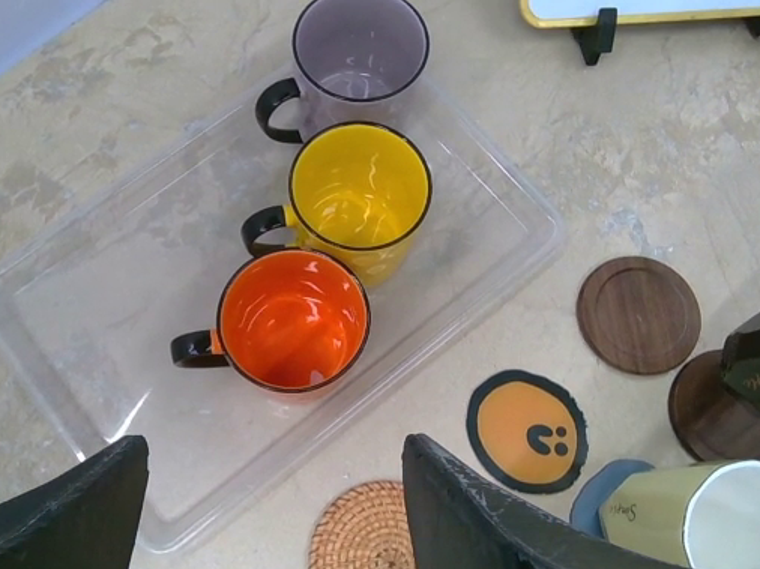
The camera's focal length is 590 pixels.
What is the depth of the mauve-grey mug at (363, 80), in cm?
39.3
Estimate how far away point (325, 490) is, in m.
0.405
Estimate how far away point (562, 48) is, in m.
0.478
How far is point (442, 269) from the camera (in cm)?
43.9
